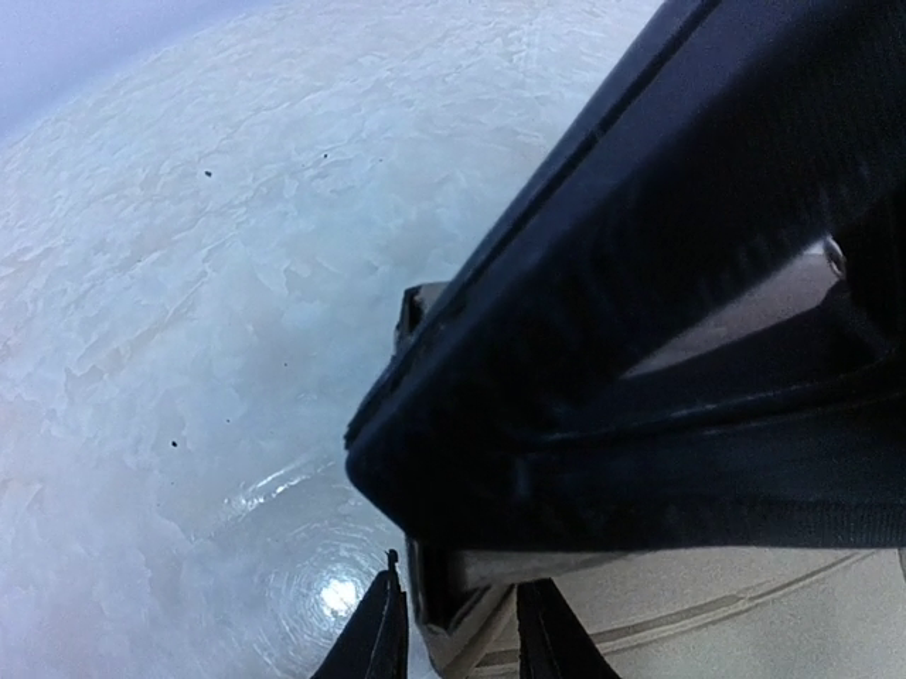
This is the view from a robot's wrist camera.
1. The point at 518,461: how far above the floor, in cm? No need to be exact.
11 centimeters
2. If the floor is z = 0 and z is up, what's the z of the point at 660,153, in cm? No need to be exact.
13 centimeters
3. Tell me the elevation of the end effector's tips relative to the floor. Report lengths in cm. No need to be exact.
5 centimeters
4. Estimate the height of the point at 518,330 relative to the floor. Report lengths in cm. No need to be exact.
12 centimeters
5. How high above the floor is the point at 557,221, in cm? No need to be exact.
13 centimeters
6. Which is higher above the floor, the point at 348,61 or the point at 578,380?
the point at 578,380
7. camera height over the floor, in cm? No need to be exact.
15 centimeters
